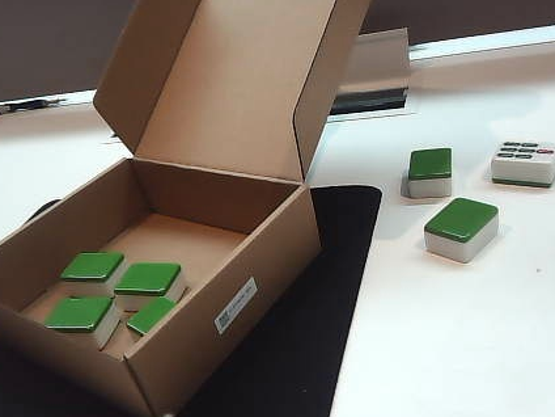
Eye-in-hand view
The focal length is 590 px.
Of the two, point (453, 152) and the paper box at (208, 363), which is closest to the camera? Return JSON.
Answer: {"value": "paper box at (208, 363)"}
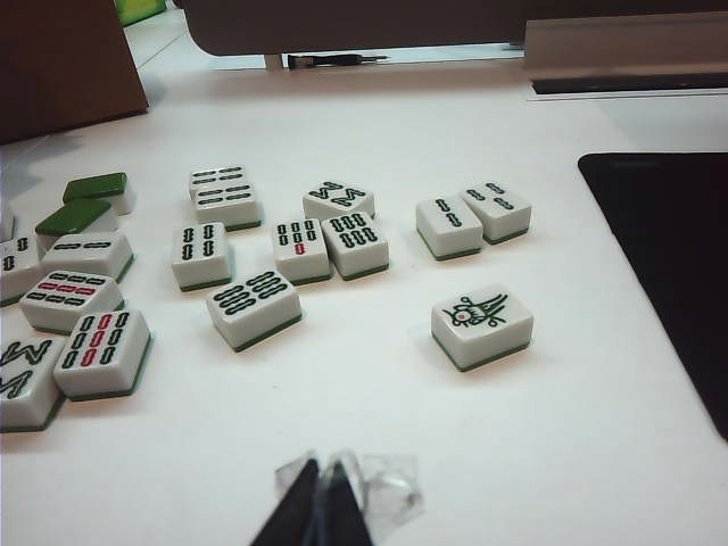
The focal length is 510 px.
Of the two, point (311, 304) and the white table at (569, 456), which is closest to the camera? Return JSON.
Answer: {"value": "white table at (569, 456)"}
